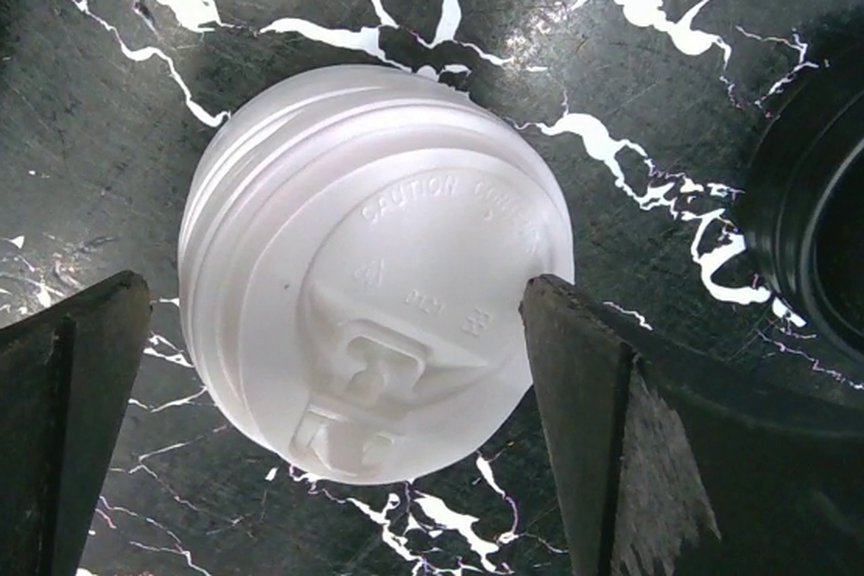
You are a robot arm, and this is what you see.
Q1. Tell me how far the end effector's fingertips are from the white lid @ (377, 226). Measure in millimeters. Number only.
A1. 22

